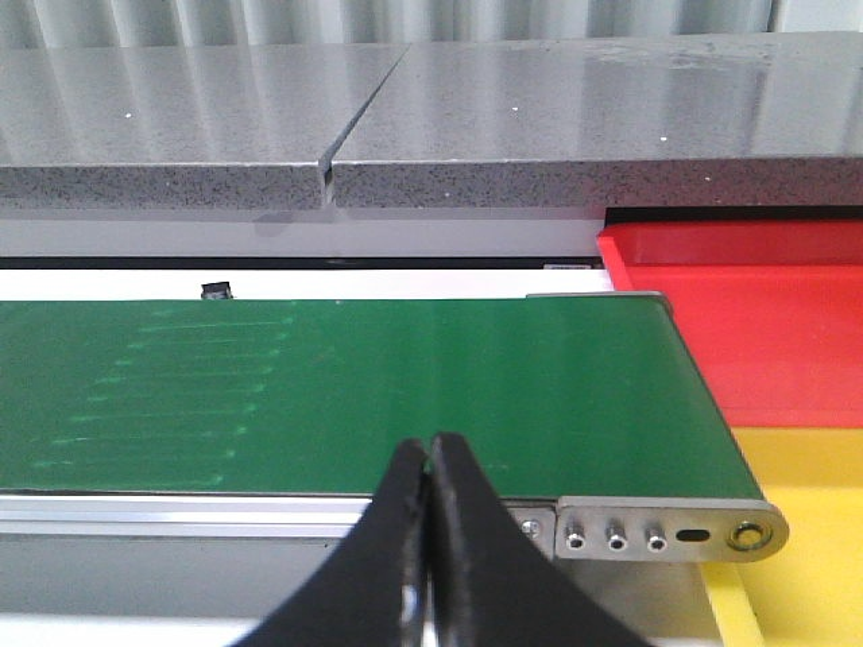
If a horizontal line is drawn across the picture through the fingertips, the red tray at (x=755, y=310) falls above it.
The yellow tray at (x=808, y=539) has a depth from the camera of 0.304 meters.
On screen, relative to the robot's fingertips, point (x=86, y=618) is lower.
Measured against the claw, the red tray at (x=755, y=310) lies right.
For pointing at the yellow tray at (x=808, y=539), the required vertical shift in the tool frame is down.
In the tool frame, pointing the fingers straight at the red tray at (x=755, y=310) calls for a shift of 0.232 meters right and 0.100 meters down.
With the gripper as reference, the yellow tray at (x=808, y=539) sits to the right.
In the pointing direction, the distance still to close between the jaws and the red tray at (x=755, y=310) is 0.355 meters.
